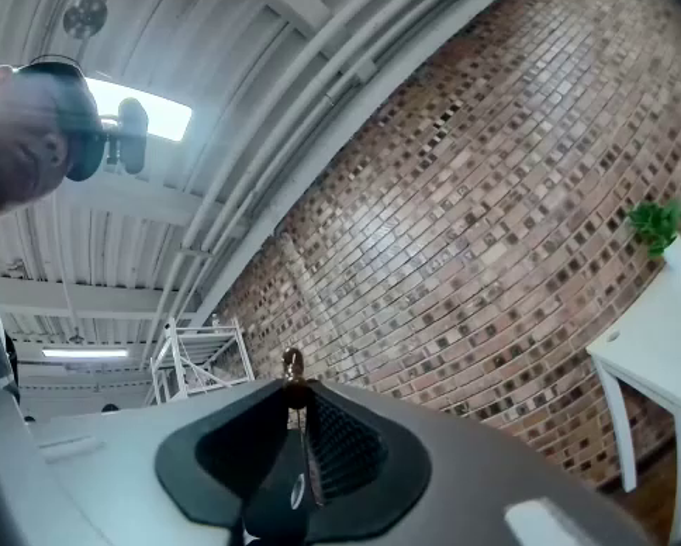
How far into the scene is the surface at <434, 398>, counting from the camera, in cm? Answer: Approximately 87.9 cm.
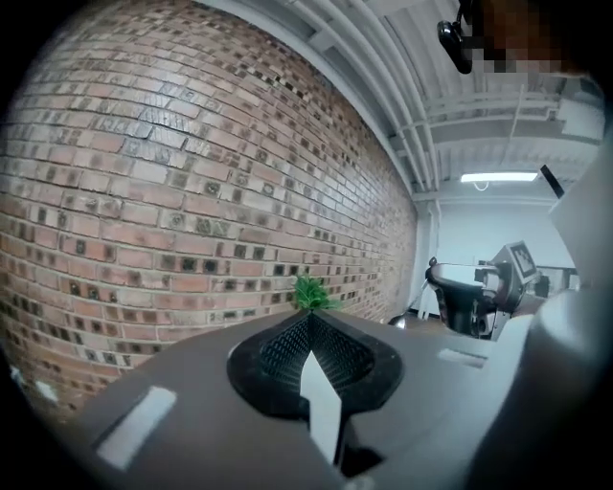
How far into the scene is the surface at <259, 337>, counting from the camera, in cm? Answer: Approximately 6.8 cm.
